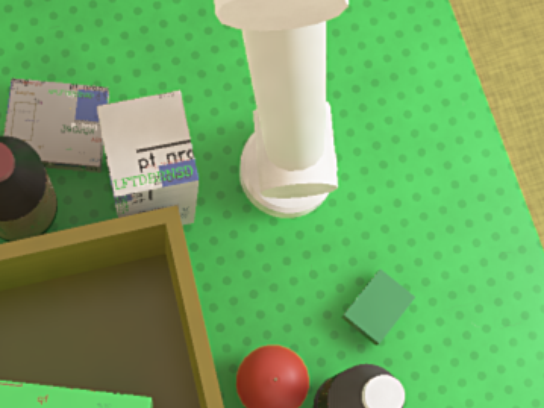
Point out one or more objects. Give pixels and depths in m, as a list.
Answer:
- block [378,307]: 1.261 m
- box [58,122]: 1.264 m
- bottle [359,402]: 1.069 m

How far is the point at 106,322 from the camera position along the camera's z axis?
126.0 cm

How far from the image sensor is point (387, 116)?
4.326ft

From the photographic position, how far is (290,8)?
697 mm

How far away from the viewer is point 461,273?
1296 millimetres
